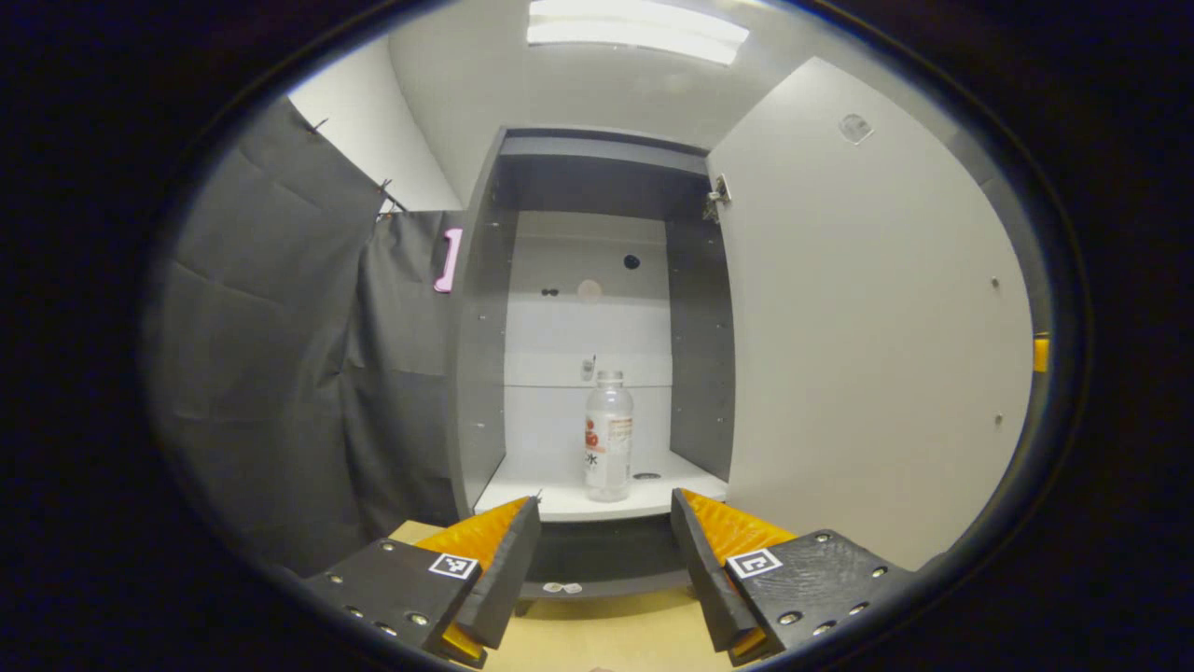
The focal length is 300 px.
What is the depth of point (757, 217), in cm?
32.1
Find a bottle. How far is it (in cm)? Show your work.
Pixel: (611, 404)
Opposite edges: (585, 435), (632, 437)
Size in pixels = √((632 − 585)² + (437 − 435)²) = 47 px
Actual size ≈ 6.1 cm
Distance = focal length × actual size / size in pixels = 300 × 6.1 / 47 = 38.9 cm
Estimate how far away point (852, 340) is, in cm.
19.5
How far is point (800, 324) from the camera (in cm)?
26.3
